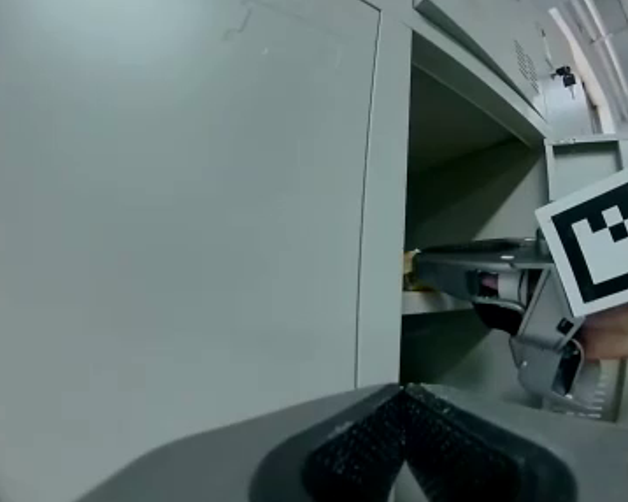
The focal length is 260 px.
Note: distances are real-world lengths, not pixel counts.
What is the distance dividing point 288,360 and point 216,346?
0.033 meters

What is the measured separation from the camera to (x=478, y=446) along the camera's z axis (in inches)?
2.13

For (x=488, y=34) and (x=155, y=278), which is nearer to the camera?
(x=155, y=278)

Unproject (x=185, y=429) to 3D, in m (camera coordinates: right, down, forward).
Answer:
(-0.061, 0.076, 0.106)

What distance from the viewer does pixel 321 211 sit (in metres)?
0.134

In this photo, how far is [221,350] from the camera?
0.376 ft

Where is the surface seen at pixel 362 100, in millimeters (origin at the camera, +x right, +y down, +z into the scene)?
(24, -89, 144)

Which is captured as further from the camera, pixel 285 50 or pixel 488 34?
pixel 488 34

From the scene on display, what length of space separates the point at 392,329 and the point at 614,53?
6.058 metres

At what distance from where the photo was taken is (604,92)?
2652 millimetres

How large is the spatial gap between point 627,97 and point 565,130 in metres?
6.641

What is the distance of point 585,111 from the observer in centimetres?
35.6

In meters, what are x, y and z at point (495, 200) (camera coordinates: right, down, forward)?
(0.273, -0.081, 0.336)

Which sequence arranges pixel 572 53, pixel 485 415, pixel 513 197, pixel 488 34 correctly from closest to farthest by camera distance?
pixel 485 415
pixel 488 34
pixel 513 197
pixel 572 53

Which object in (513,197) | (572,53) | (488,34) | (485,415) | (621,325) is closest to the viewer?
(485,415)

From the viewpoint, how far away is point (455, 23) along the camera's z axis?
169 mm

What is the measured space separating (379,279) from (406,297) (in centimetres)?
8.7

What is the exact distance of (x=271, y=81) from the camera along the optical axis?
0.126 metres

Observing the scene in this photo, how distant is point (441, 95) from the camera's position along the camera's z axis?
0.246 metres

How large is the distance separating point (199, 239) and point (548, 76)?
52.4cm

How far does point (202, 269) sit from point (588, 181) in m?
0.404

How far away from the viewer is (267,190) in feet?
0.410

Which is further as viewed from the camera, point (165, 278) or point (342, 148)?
point (342, 148)
